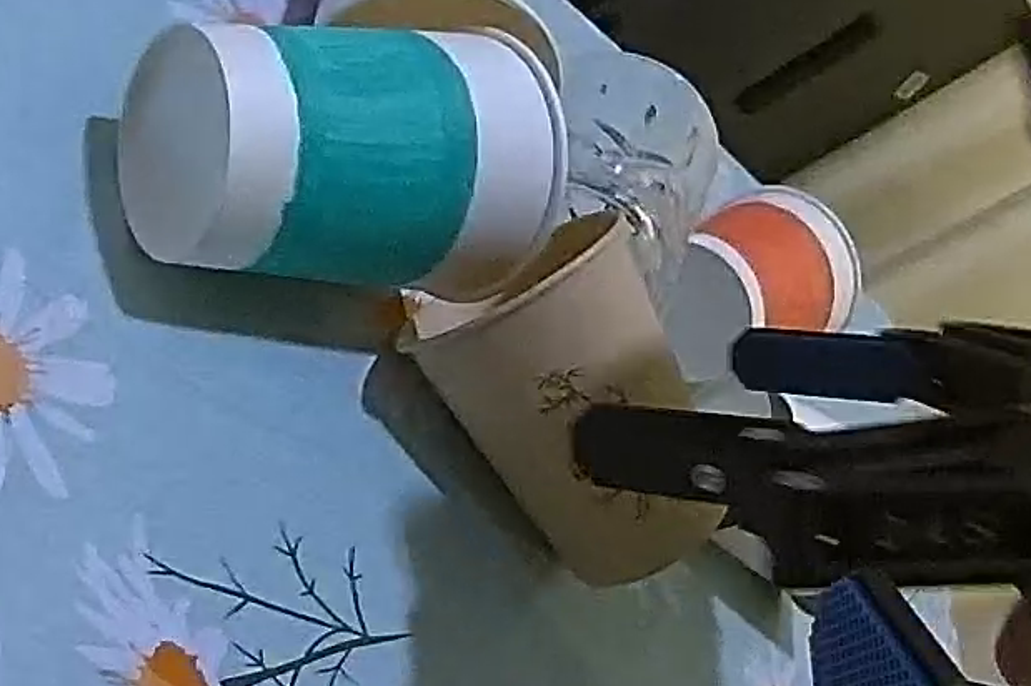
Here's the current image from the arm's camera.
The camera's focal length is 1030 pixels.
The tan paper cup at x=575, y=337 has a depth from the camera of 25.0 cm.
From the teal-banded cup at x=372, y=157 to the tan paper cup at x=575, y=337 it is 6.9 cm.
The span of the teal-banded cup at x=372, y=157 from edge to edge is 5.8 cm.
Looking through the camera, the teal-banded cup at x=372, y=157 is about 22.2 cm away.
